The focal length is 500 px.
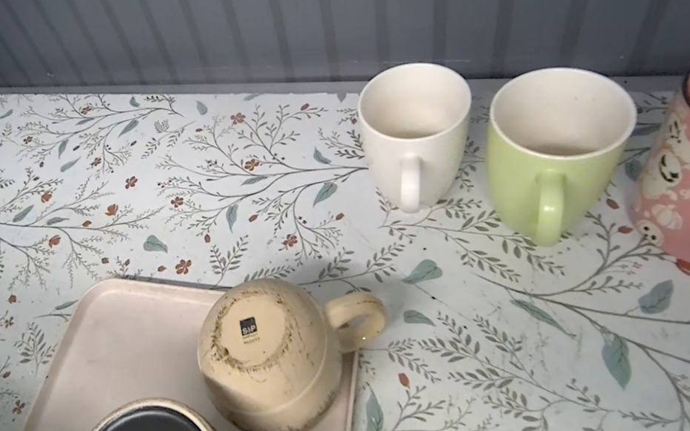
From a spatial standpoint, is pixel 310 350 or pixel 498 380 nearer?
pixel 310 350

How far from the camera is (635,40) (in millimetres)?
531

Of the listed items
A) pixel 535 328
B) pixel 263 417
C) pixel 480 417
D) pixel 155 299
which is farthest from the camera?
pixel 155 299

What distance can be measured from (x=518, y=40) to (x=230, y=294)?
37.4 cm

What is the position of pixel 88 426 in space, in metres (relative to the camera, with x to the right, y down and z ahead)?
(-0.214, 0.166, 0.382)

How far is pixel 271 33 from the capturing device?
56.9 cm

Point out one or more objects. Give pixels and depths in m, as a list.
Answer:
- beige mug (273, 357): 0.314 m

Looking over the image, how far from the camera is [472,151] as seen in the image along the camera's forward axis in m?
0.513

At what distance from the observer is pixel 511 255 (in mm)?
451

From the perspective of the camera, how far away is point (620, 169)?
19.16 inches

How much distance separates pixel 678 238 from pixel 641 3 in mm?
203

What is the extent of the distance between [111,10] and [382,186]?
1.335 ft

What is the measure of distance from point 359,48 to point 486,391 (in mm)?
347

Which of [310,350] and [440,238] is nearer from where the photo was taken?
[310,350]

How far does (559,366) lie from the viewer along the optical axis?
399 millimetres

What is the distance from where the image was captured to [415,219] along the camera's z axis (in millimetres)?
478

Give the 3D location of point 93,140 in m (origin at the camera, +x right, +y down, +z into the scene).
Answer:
(-0.327, -0.091, 0.590)

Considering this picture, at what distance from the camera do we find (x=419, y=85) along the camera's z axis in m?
0.444
